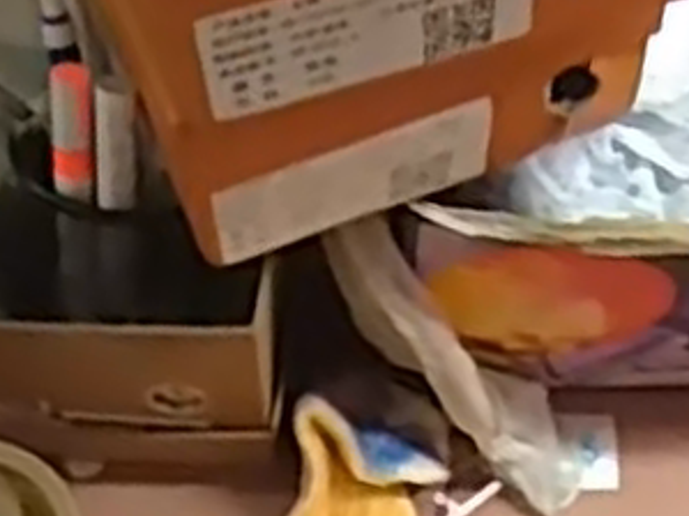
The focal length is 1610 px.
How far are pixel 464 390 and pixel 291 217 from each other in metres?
0.119

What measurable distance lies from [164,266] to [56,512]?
113mm

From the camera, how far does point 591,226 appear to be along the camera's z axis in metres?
0.578

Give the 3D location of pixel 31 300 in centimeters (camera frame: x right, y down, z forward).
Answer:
(-12.9, 1.8, 66.9)

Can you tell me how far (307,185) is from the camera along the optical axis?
21.30 inches

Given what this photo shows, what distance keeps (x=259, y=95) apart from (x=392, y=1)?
4.9 cm

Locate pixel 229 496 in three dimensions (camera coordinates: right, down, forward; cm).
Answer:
(-4.8, 10.0, 67.8)

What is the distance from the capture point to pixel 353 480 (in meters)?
0.644

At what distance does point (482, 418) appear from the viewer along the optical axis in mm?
640

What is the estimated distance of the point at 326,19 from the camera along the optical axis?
460 mm

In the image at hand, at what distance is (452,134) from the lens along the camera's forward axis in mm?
546

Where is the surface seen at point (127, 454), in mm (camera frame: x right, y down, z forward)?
(-88, 81, 662)

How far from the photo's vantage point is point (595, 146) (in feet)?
2.017

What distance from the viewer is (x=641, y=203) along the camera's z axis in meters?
0.614

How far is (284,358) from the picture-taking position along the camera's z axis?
66.5cm

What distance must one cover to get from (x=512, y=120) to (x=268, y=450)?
18.3 centimetres
